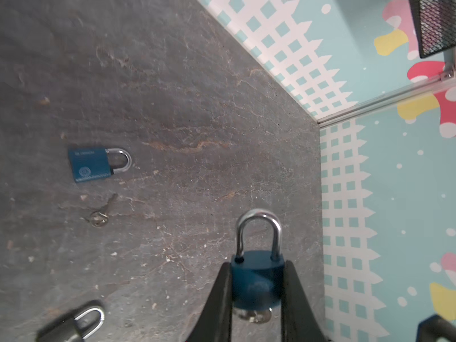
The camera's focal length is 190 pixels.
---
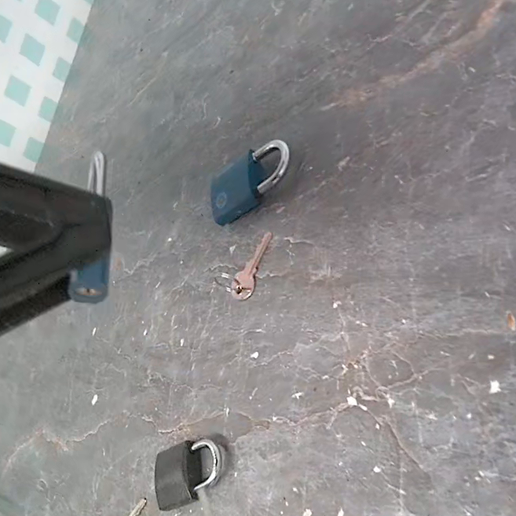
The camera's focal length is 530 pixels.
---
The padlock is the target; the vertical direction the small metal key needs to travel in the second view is down.
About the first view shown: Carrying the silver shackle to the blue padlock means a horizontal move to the left in the frame.
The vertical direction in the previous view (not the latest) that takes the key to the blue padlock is up.
